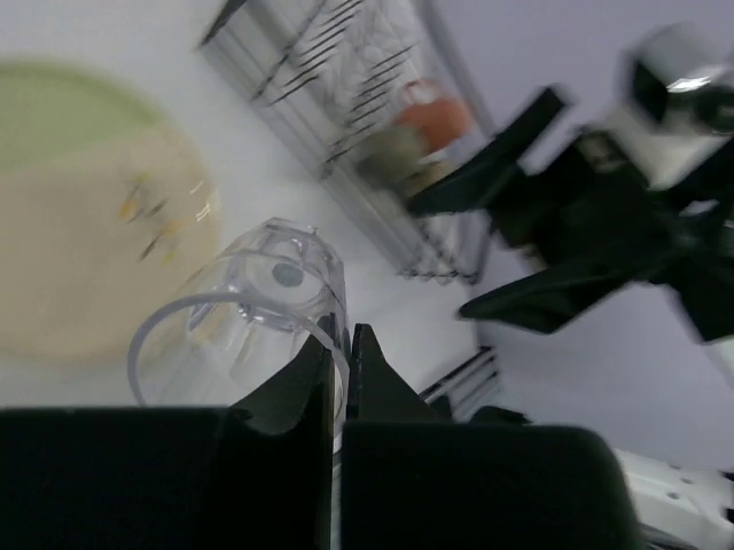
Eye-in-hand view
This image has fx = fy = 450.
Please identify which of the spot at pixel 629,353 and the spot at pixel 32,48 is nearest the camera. the spot at pixel 32,48
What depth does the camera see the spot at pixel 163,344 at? 141 mm
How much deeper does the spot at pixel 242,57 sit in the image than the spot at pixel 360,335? 320 mm
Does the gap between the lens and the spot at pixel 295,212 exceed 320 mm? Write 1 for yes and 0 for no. 1
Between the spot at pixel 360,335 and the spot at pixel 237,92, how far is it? 391 mm
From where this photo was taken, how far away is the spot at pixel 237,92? 441 mm
